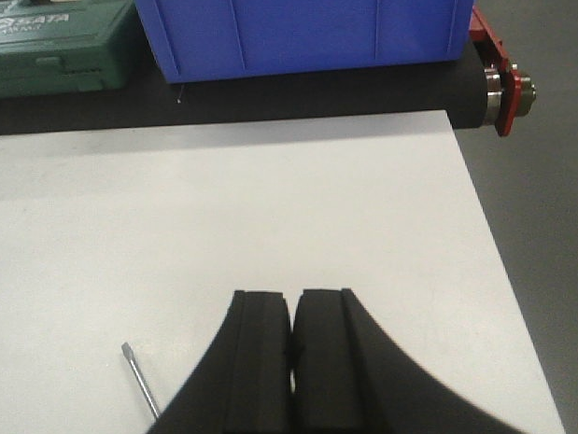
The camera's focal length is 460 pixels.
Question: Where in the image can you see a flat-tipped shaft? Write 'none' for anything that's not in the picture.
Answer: (139, 376)

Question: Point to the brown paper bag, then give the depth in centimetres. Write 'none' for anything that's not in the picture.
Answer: none

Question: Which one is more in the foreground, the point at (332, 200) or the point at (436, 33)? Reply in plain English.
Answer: It looks like the point at (332, 200) is nearer.

